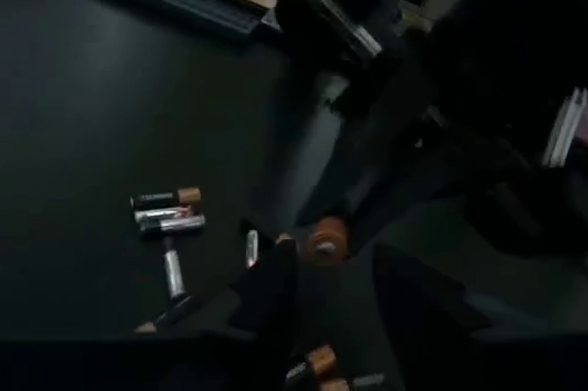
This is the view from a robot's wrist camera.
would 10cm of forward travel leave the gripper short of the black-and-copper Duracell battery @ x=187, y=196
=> yes
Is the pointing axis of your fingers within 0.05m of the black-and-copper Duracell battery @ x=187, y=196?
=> no
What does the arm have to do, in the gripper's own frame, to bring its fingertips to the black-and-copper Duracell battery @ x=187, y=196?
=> left: 9.5cm; down: 3.9cm; forward: 15.7cm
